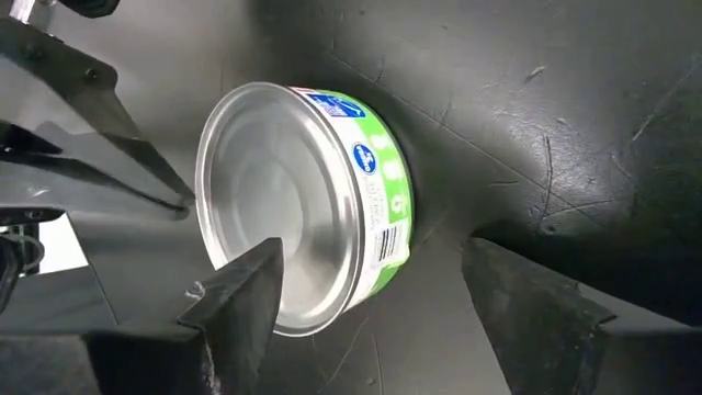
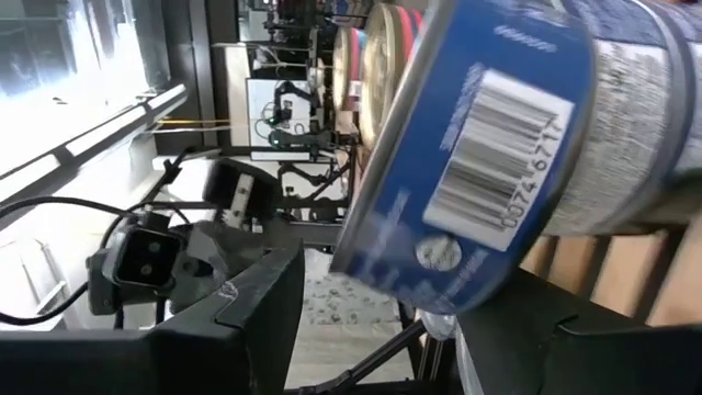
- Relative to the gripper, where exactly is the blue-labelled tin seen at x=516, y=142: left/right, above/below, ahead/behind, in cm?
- 2.0 centimetres to the right, 4.2 centimetres up and 3.2 centimetres back.
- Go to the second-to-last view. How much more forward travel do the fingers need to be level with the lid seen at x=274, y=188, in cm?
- 1.4 centimetres.
